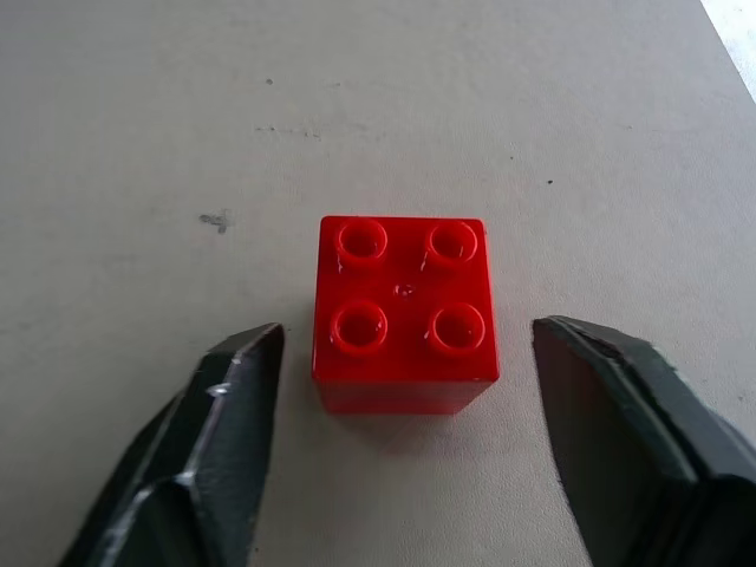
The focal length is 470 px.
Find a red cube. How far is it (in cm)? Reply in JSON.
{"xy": [405, 336], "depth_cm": 7.8}
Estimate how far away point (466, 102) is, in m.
0.14
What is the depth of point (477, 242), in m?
0.08
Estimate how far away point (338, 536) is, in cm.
8.7
